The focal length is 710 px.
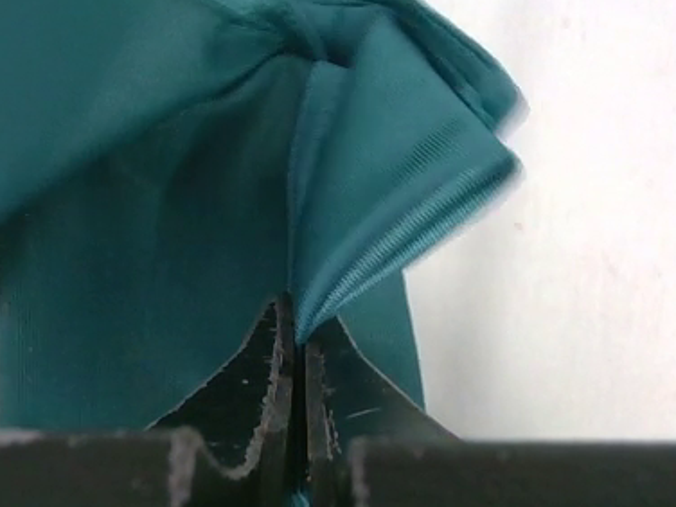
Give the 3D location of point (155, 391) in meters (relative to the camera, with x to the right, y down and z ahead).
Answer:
(-0.041, 0.030, 0.154)

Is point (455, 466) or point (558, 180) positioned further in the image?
point (558, 180)

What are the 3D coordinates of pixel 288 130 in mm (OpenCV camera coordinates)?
(-12, -28, 156)

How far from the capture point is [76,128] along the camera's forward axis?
14.1 centimetres

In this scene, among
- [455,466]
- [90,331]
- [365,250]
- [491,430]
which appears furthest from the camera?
[491,430]

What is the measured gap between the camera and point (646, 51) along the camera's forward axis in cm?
22.8

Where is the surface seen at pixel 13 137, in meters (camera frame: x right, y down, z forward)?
(-0.067, -0.024, 0.138)

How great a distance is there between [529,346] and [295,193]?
9.9 centimetres

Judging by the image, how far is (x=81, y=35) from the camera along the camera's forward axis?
0.14 metres

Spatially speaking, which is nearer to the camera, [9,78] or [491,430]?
[9,78]

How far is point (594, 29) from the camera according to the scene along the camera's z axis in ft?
0.72

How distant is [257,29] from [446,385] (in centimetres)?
11.2

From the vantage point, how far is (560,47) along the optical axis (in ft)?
0.71

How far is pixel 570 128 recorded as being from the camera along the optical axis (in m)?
0.22

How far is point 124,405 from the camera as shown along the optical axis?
152mm

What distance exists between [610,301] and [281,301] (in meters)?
0.13

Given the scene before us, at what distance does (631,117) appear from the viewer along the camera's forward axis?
8.91 inches

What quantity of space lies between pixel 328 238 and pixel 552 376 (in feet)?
0.38

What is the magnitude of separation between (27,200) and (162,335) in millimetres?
41

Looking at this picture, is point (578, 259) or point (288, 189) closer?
point (288, 189)

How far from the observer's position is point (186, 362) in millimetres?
156

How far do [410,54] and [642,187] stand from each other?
0.390 feet

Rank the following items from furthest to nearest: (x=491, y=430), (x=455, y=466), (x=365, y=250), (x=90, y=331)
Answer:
(x=491, y=430) > (x=90, y=331) > (x=365, y=250) > (x=455, y=466)
